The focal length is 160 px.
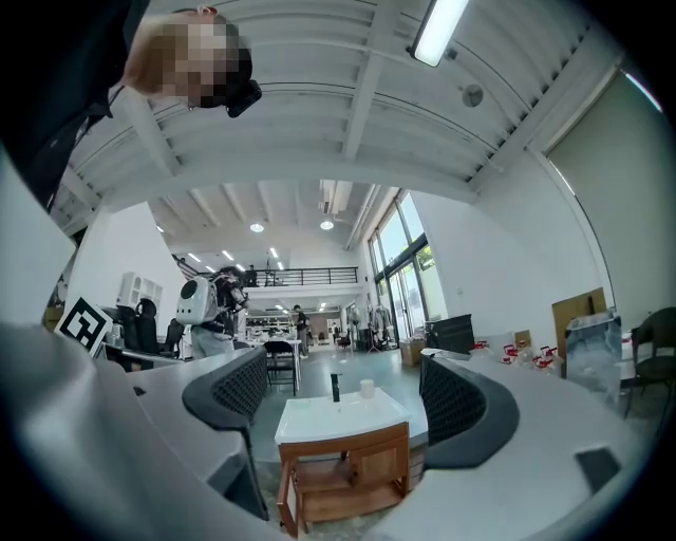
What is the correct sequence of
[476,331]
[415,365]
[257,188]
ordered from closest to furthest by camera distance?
[476,331] → [415,365] → [257,188]

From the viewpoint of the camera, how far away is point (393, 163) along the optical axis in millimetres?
1473

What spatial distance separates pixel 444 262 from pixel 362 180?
6.893ft

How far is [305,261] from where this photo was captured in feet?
22.400

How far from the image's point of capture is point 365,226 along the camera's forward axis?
595.0 cm

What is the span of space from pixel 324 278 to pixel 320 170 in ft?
18.537

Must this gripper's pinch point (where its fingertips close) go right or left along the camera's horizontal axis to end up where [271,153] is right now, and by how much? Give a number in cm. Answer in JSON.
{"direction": "left", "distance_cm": 61.5}

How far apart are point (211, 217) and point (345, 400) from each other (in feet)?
25.456

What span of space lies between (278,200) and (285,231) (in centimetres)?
165.2

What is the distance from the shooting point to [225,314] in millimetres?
1187

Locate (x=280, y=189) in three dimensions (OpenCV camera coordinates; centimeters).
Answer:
(-207.4, -299.1, 509.8)

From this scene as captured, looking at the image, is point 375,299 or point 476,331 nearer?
point 476,331

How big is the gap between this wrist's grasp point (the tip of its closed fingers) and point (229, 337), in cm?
148.3

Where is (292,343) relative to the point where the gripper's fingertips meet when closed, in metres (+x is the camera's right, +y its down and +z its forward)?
(-0.676, 0.973, 2.065)

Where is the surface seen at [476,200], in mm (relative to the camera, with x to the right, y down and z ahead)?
(2008, -1071, 1767)

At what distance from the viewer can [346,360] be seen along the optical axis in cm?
390.0

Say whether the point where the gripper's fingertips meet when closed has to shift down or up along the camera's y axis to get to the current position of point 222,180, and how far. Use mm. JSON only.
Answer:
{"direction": "up", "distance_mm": 945}

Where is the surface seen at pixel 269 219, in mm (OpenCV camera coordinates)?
(-2985, -2363, 6392)

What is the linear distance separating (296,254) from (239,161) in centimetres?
576.4

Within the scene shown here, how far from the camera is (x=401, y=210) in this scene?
426.5cm

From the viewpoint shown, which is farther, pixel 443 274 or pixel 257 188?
pixel 257 188

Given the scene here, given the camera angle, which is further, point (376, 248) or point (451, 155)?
point (376, 248)

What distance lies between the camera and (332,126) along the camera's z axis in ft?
3.764

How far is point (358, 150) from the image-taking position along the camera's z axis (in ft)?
4.590

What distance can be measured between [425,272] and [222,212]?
302.24 inches

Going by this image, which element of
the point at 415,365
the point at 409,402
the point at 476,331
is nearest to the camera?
the point at 409,402

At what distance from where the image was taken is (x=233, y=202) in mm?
5147
